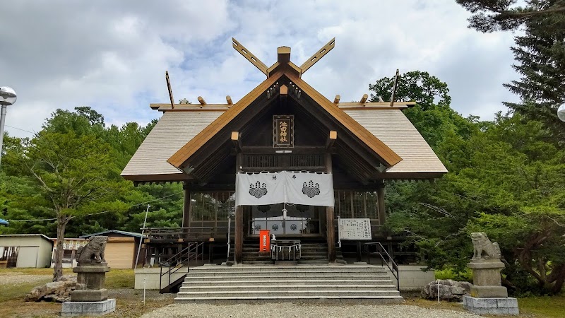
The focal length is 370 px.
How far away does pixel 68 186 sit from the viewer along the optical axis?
1202 centimetres

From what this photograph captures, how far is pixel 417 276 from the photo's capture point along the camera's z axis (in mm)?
11750

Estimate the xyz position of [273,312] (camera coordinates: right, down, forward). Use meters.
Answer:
(-0.17, 3.02, 7.26)

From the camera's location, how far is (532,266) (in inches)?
416

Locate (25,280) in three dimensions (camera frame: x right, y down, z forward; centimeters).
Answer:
(-995, 469, 1430)

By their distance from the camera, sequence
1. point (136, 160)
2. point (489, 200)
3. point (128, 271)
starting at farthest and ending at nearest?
point (128, 271), point (136, 160), point (489, 200)

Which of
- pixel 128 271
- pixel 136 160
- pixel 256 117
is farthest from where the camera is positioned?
pixel 128 271

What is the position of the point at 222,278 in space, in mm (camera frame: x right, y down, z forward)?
(-1528, 3012, 9336)

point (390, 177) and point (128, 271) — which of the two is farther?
point (128, 271)

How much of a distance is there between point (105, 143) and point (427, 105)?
93.8ft

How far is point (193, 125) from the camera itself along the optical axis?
1639cm

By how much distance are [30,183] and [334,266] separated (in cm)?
2141

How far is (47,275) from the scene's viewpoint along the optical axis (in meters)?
16.1

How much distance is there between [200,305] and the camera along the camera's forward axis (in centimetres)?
810

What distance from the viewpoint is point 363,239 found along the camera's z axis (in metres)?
12.1

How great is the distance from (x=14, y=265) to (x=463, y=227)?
1016 inches

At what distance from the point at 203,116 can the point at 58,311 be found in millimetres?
10796

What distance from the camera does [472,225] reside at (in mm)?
8961

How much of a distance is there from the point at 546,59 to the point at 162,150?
50.5 ft

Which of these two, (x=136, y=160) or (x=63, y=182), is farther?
(x=136, y=160)

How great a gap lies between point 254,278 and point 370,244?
5156 millimetres

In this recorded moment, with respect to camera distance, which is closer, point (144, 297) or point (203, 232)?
point (144, 297)

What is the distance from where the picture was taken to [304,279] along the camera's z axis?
9.20 metres
